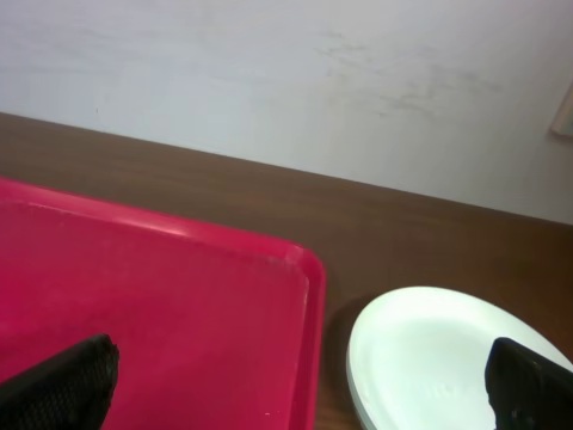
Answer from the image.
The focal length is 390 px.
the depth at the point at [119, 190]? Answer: 48.2 cm.
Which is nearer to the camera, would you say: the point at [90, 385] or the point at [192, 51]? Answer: The point at [90, 385].
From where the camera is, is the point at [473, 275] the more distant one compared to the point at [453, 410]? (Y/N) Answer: Y.
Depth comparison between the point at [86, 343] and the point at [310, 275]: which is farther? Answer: The point at [310, 275].
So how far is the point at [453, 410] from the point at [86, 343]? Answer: 27.5 cm.
